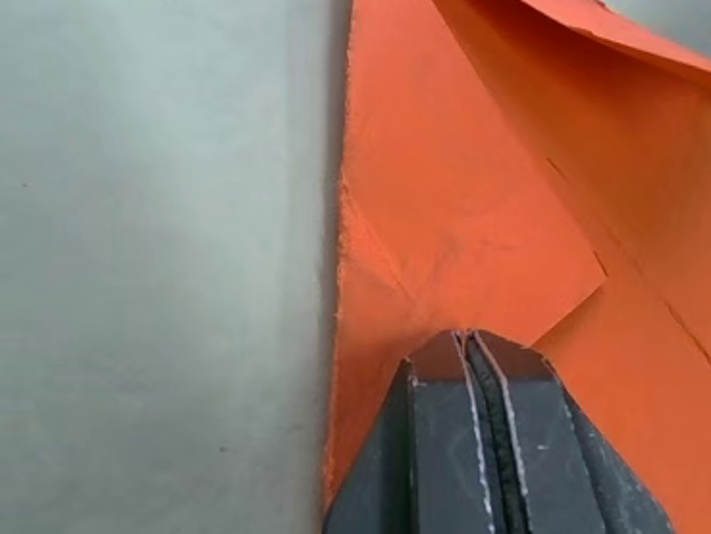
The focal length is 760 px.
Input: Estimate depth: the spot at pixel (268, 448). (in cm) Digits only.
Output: 8.8
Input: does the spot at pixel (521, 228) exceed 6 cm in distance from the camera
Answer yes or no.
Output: Yes
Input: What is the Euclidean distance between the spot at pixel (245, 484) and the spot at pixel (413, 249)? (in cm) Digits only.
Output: 3.8
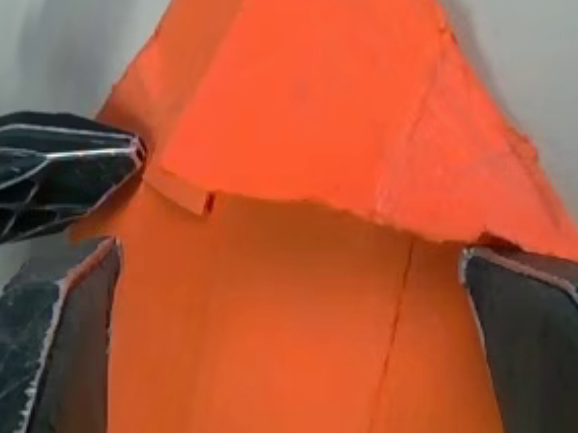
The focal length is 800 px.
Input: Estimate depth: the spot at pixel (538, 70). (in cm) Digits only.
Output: 11.2
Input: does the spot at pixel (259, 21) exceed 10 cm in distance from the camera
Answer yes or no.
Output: Yes
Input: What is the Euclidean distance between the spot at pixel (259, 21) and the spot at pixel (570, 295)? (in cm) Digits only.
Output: 8.2
